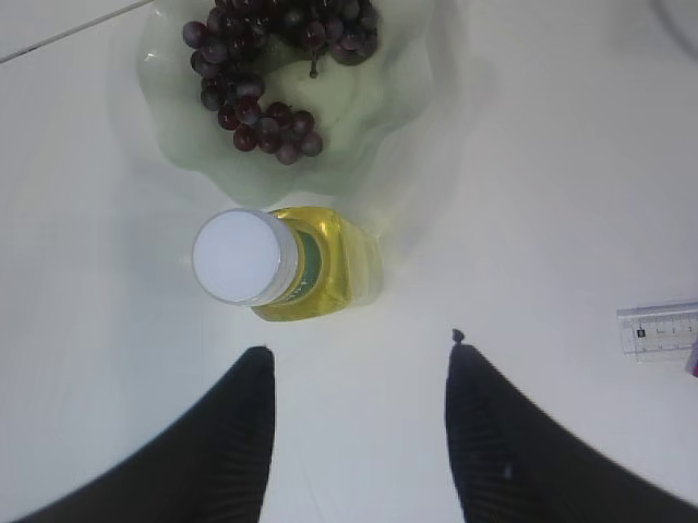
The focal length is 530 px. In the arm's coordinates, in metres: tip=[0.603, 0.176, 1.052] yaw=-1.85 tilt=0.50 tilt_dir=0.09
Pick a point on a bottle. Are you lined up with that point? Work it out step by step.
Bottle: pixel (243, 256)
Going straight down, the gripper lands at: (428, 323)
Offset right in the image ~ -0.063 m
Offset up in the image ~ 0.036 m
Image right, in the arm's axes = (cos(yaw), sin(yaw)) = (cos(-1.85), sin(-1.85)) = (-0.276, -0.961)
Image up, in the arm's axes = (-sin(yaw), cos(yaw)) = (0.961, -0.276)
Move = offset right * image right + offset up * image up = -0.063 * (-0.276, -0.961) + 0.036 * (0.961, -0.276) = (0.052, 0.051) m
Target = tip + move = (0.603, 0.176) + (0.052, 0.051) = (0.655, 0.227) m
Length of the move = sqrt(0.052**2 + 0.051**2) = 0.073 m
Lined up (within 0.02 m)? 0.073 >= 0.02, so no
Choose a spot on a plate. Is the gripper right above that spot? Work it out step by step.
Plate: pixel (382, 120)
Going straight down, the gripper lands at: (428, 323)
Offset right in the image ~ -0.033 m
Offset up in the image ~ 0.151 m
Image right, in the arm's axes = (cos(yaw), sin(yaw)) = (cos(-1.85), sin(-1.85)) = (-0.276, -0.961)
Image up, in the arm's axes = (-sin(yaw), cos(yaw)) = (0.961, -0.276)
Move = offset right * image right + offset up * image up = -0.033 * (-0.276, -0.961) + 0.151 * (0.961, -0.276) = (0.154, -0.010) m
Target = tip + move = (0.603, 0.176) + (0.154, -0.010) = (0.757, 0.166) m
Length of the move = sqrt(0.154**2 + (-0.010)**2) = 0.154 m
Lined up (within 0.02 m)? 0.154 >= 0.02, so no
